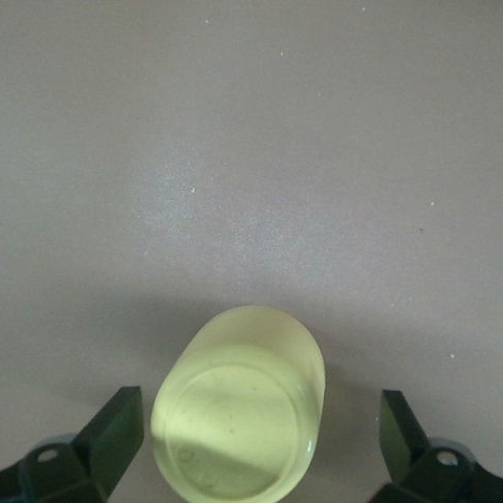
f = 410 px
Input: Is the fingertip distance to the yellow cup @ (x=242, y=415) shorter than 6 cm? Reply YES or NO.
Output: YES
